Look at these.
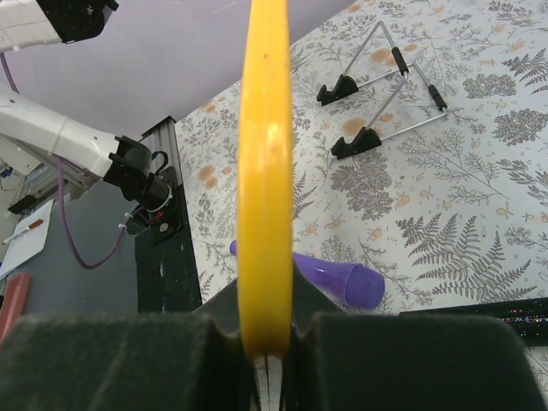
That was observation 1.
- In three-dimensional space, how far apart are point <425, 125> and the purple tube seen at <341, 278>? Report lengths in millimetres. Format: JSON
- {"answer_mm": 277}
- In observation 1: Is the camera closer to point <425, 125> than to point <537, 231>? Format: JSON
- {"answer": false}
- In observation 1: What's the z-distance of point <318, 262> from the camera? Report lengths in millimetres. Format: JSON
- {"answer_mm": 416}
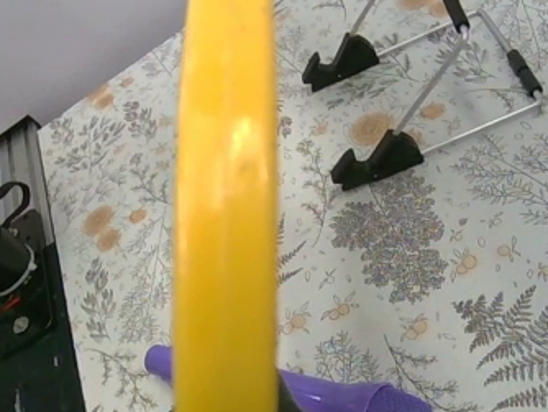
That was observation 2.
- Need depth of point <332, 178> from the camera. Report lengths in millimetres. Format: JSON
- {"answer_mm": 550}
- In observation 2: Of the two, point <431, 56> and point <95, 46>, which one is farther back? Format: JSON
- {"answer": "point <95, 46>"}
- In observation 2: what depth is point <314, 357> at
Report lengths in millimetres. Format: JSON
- {"answer_mm": 465}
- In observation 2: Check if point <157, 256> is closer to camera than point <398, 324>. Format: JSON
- {"answer": false}
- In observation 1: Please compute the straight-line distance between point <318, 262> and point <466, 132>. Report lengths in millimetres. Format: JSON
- {"answer_mm": 269}
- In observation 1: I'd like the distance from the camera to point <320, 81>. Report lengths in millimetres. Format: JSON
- {"answer_mm": 689}
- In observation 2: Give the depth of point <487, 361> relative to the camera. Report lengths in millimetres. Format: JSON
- {"answer_mm": 407}
